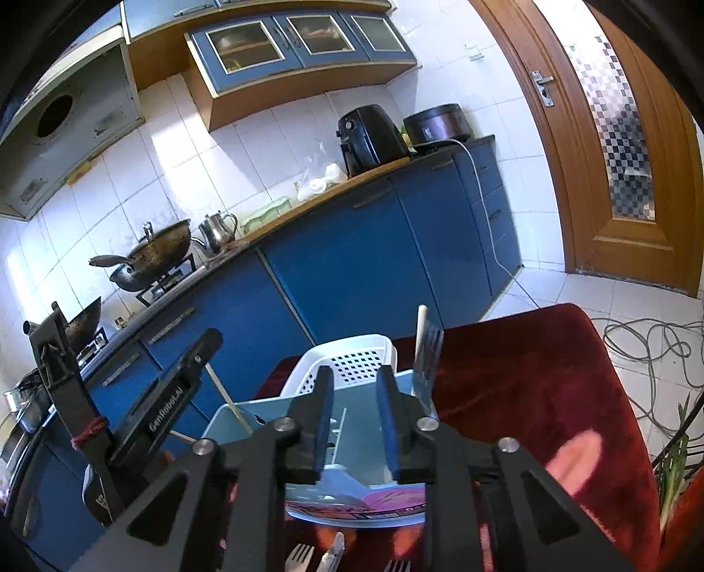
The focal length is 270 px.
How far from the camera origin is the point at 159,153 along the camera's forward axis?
2.536ft

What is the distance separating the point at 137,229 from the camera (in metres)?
0.80

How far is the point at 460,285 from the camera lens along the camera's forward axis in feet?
3.46

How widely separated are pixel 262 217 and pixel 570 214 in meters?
1.42

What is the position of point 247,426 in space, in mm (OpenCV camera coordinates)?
(-102, 117, 227)

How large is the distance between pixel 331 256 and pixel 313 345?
0.819 ft

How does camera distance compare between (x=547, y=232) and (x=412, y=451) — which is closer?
(x=412, y=451)

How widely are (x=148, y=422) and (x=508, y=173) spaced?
154.2 centimetres

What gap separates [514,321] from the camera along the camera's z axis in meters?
0.34

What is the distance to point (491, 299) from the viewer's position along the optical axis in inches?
47.74

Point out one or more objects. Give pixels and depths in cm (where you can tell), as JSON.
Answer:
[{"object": "white basket", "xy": [347, 357], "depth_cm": 34.3}, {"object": "dark red cloth", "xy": [528, 374], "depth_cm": 25.7}, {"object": "fork", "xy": [427, 365]}, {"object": "knife", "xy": [332, 554]}]

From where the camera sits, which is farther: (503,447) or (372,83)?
(372,83)

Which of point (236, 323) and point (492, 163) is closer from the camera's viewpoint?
point (236, 323)

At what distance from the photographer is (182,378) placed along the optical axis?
13.9cm

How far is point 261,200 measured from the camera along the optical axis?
3.468ft

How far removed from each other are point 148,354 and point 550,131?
5.449 ft

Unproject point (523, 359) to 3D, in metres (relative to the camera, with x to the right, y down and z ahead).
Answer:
(0.209, 0.067, 0.279)

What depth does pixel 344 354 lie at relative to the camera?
0.34 metres
